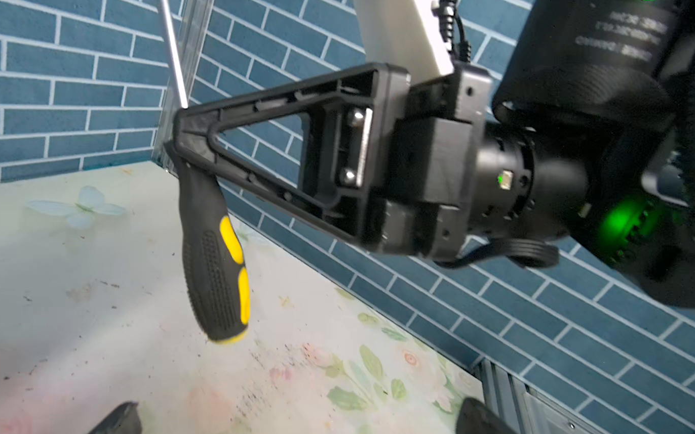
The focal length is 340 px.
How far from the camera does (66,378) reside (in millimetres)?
263

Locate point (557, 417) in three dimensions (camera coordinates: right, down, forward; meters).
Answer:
(0.317, 0.287, 0.586)

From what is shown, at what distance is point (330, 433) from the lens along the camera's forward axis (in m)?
0.35

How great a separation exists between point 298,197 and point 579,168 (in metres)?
0.13

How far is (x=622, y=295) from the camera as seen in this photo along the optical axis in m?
0.55

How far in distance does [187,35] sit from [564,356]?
2.675ft

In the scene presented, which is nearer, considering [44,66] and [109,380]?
[109,380]

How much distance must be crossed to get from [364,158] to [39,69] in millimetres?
529

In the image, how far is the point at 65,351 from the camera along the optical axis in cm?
27.7

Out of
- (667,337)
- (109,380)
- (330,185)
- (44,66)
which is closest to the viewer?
(330,185)

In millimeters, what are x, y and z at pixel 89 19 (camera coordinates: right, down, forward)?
(-365, -262, 425)

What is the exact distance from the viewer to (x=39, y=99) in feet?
1.36

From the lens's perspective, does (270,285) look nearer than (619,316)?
Yes

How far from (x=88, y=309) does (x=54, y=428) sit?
0.11 metres

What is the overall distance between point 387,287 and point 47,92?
60.3 centimetres

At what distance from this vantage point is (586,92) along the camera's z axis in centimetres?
14.9

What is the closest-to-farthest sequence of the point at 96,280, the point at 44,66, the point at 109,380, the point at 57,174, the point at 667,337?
the point at 109,380 < the point at 96,280 < the point at 44,66 < the point at 57,174 < the point at 667,337

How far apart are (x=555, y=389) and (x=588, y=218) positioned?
0.55 m

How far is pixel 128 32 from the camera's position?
488 millimetres

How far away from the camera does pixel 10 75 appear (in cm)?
37.1

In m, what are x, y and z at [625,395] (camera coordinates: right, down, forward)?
(0.414, 0.252, 0.590)

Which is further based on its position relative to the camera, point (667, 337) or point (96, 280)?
point (667, 337)

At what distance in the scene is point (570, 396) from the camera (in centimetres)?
61.0
